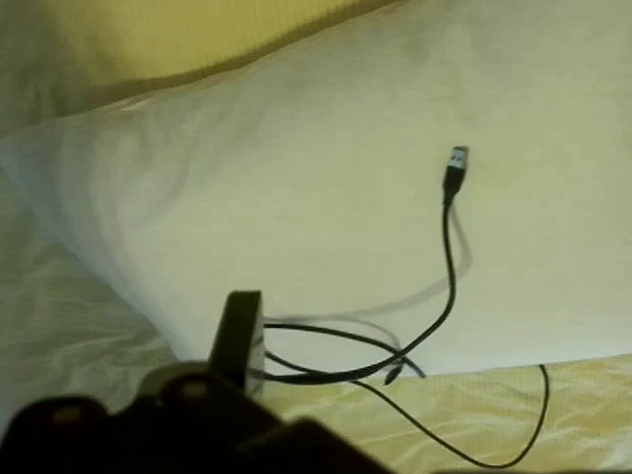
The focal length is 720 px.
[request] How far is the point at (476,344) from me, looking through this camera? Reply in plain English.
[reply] Seen from the camera, the point at (476,344) lies at a depth of 66.9 centimeters.
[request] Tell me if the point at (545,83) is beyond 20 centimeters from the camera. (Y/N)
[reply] Y
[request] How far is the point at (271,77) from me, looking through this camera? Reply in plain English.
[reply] Seen from the camera, the point at (271,77) lies at a depth of 59.5 centimeters.
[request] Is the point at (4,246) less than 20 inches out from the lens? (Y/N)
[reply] N
